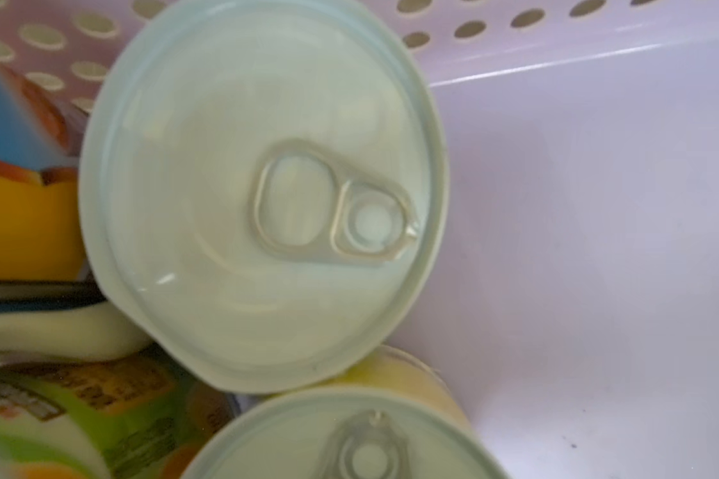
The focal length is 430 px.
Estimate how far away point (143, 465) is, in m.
0.10
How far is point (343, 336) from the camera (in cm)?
8.4
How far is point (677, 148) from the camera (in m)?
0.13
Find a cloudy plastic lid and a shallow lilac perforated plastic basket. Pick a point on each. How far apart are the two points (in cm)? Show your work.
Cloudy plastic lid: pixel (263, 191), depth ~ 8.4 cm
Shallow lilac perforated plastic basket: pixel (677, 321), depth ~ 12.7 cm
Offset in the image plane ~ 11.8 cm
Depth offset = 12.7 - 8.4 = 4.3 cm
Total distance = sqrt(offset in the image plane**2 + depth offset**2) = sqrt(11.8**2 + 4.3**2) = 12.6 cm
